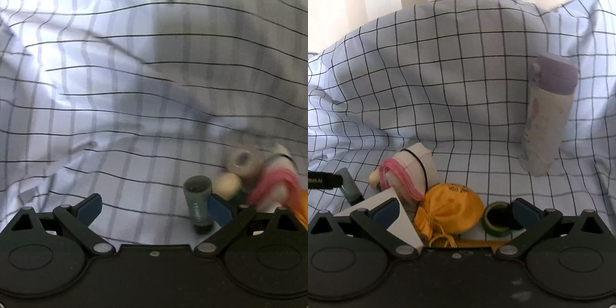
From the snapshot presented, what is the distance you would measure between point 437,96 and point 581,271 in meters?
0.273

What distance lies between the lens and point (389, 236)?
0.060 meters

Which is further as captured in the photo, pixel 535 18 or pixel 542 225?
pixel 535 18

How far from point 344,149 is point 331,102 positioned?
112mm

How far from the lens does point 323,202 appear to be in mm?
244

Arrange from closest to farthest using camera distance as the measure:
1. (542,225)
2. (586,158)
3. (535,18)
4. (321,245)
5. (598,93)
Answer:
(321,245), (542,225), (535,18), (598,93), (586,158)

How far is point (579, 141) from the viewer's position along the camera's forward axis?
0.846 ft

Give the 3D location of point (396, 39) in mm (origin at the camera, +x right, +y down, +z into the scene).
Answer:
(-99, -176, 214)

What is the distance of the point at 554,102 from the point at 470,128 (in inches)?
5.97

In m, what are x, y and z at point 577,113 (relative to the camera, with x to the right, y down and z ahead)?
(0.186, -0.066, 0.232)

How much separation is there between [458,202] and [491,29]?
233 millimetres

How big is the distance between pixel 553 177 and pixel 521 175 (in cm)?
5.4

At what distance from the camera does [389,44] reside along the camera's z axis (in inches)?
8.55

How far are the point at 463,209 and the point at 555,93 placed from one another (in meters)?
0.165

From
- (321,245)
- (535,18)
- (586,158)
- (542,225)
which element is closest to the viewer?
(321,245)

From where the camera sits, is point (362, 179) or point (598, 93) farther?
point (362, 179)

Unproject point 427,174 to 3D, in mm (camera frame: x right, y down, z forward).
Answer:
(-46, 27, 230)

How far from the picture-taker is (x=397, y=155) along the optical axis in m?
0.227

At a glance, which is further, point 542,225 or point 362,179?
point 362,179

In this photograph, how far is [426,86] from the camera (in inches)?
10.10

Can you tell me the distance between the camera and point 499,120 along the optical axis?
277mm

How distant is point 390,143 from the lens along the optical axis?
0.323 m

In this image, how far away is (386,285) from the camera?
0.118 feet
